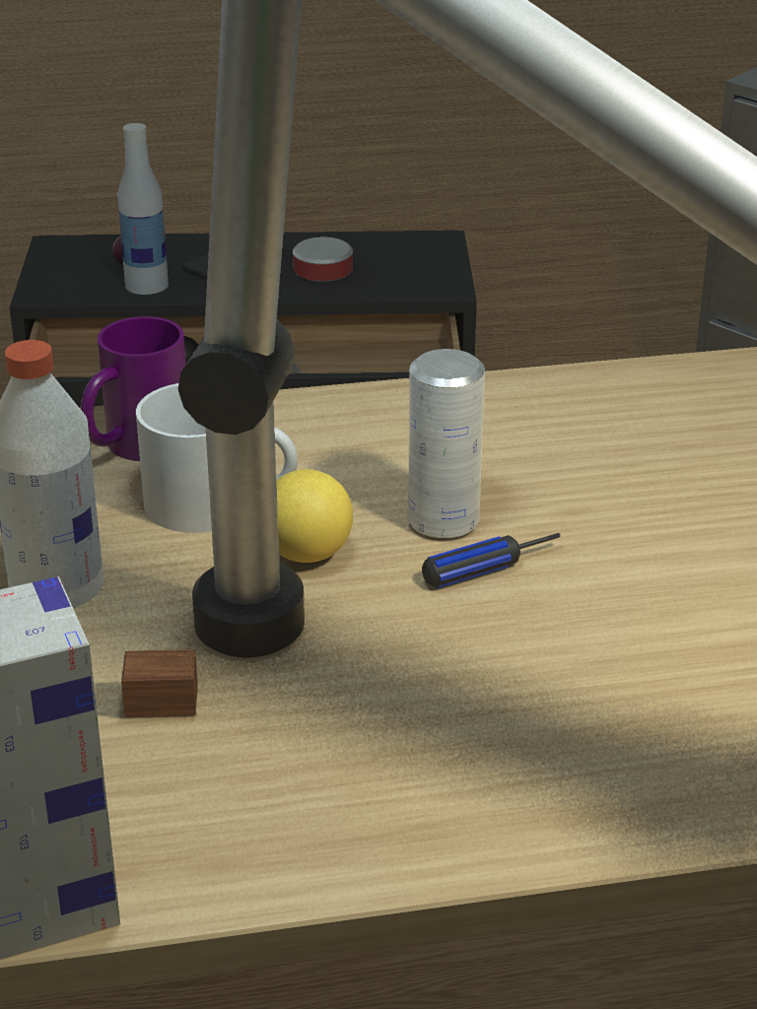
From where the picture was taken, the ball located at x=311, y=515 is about 47.8 inches away.
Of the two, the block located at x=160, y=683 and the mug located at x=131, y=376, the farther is the mug.
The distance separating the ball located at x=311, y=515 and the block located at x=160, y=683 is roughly 7.2 inches.
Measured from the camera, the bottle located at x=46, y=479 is 45.3 inches away.
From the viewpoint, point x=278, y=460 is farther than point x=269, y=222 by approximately 14.4 inches.
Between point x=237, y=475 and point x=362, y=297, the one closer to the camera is point x=237, y=475.
